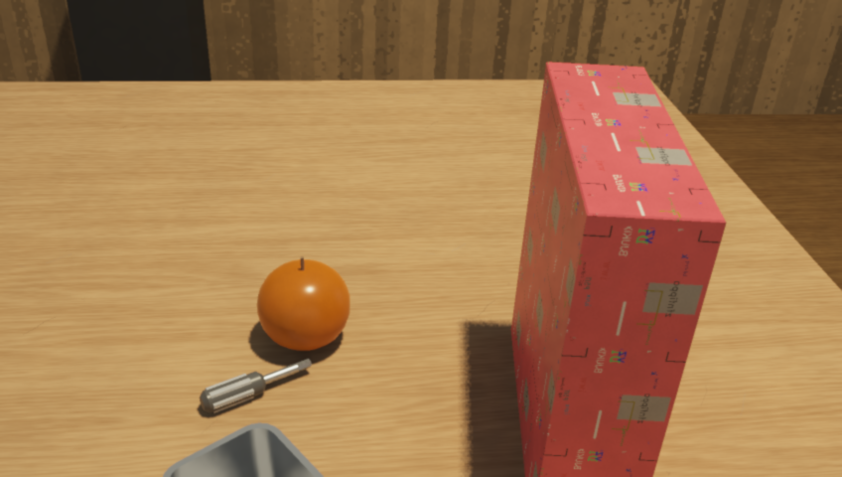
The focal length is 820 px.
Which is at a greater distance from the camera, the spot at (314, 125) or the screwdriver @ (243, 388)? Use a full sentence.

Looking at the spot at (314, 125) and the screwdriver @ (243, 388), the one further back is the spot at (314, 125).

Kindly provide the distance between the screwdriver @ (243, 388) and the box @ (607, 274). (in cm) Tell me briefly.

The screwdriver @ (243, 388) and the box @ (607, 274) are 27.1cm apart.

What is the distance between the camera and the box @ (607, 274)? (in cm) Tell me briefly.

In camera coordinates, the box @ (607, 274) has a depth of 36.9cm.

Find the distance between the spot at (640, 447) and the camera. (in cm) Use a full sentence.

In camera coordinates, the spot at (640, 447) has a depth of 42.8cm.

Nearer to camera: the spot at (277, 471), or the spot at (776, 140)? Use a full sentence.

Comparing how far the spot at (277, 471) and the spot at (776, 140) are from the camera, the nearer is the spot at (277, 471).

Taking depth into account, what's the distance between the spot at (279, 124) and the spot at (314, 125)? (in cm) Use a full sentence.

As the crow flies, the spot at (279, 124) to the spot at (314, 125) is 3.8cm.

